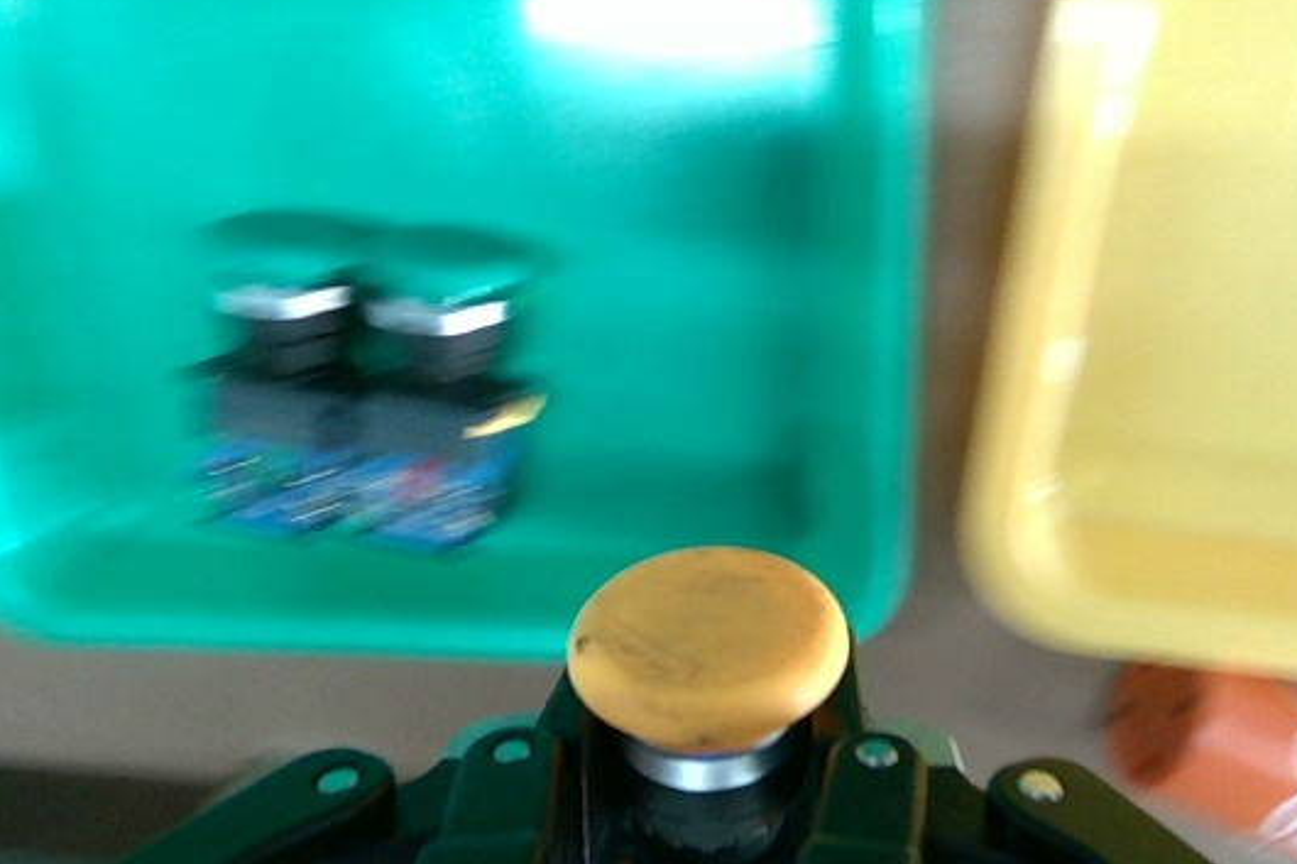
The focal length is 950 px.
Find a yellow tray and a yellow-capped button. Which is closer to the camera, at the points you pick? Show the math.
Yellow tray: pixel (1278, 336), depth ~ 24.8 cm
Yellow-capped button: pixel (708, 647), depth ~ 12.0 cm
Depths: 12.0 < 24.8
Closer: yellow-capped button
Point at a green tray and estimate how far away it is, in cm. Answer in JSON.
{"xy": [581, 6], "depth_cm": 23.2}
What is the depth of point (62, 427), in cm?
26.0
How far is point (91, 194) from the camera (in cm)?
24.7
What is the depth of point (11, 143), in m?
0.241
